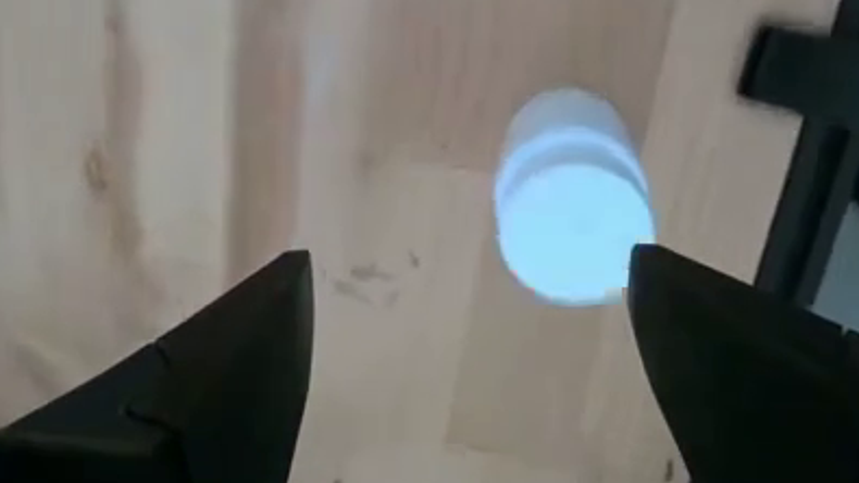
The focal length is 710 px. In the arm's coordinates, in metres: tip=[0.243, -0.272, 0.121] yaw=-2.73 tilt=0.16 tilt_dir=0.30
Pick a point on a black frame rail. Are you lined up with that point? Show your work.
Black frame rail: pixel (831, 183)
Spot straight below the gripper: (496, 78)
Error right in the picture ≈ 0.106 m
Error up in the picture ≈ -0.030 m
Picture right, in the arm's axes = (cos(yaw), sin(yaw)) = (cos(-2.73), sin(-2.73)) = (-0.916, -0.400)
Picture up, in the arm's axes = (-sin(yaw), cos(yaw)) = (0.400, -0.916)
Move = error right · picture right + error up · picture up = 0.106 · (-0.916, -0.400) + (-0.030) · (0.400, -0.916) = (-0.109, -0.015) m
Goal = tip + move = (0.243, -0.272) + (-0.109, -0.015) = (0.134, -0.287) m
Length of the move = √((-0.109)² + (-0.015)²) = 0.110 m
Lined up (within 0.02 m)? 0.110 ≥ 0.02, so no
